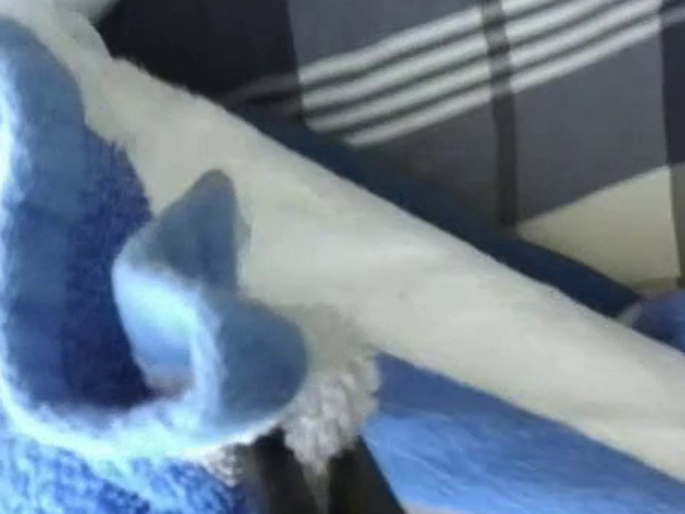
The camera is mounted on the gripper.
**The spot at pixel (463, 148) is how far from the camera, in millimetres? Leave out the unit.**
479

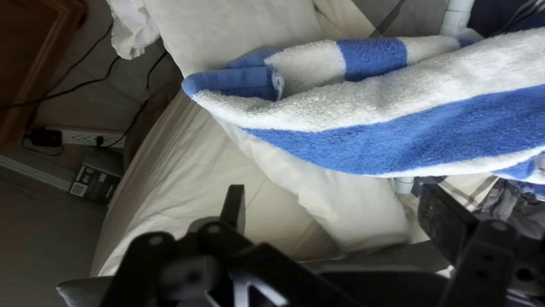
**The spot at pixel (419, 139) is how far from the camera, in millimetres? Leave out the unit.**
346

